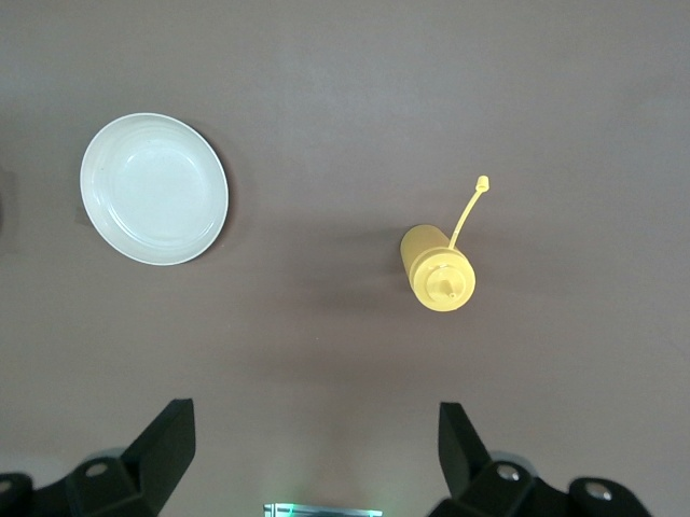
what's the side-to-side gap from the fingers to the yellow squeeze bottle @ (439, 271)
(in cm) Roughly 10.2 centimetres to the right for the yellow squeeze bottle @ (439, 271).
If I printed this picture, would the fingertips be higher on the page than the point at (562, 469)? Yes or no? Yes.
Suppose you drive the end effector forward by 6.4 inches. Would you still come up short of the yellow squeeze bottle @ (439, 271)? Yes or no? Yes
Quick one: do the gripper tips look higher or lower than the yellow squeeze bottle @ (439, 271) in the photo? In the photo, the gripper tips appear lower than the yellow squeeze bottle @ (439, 271).
